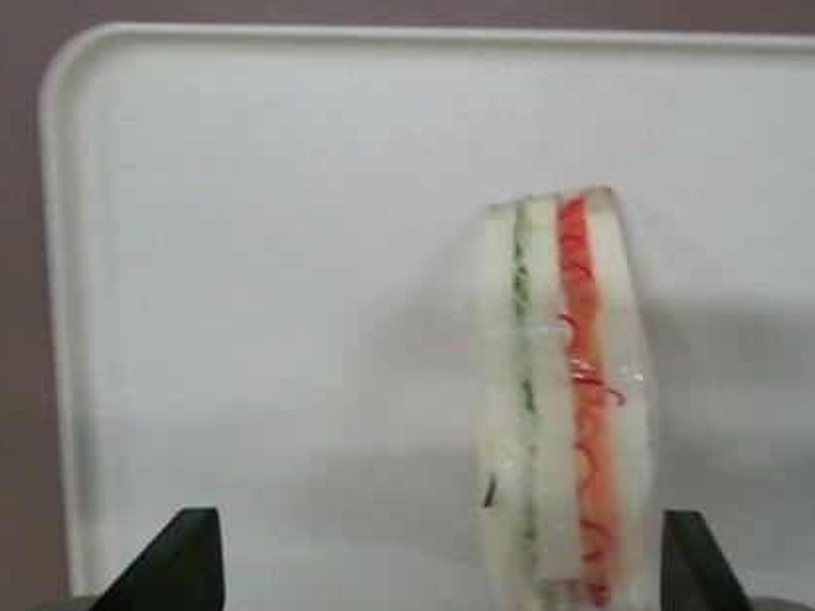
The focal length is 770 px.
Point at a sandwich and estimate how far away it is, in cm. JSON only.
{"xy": [566, 424], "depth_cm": 22.0}
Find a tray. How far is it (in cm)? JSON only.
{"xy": [143, 289], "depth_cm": 30.0}
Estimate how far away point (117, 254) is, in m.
0.298
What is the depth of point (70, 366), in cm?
30.7
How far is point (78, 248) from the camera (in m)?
0.299
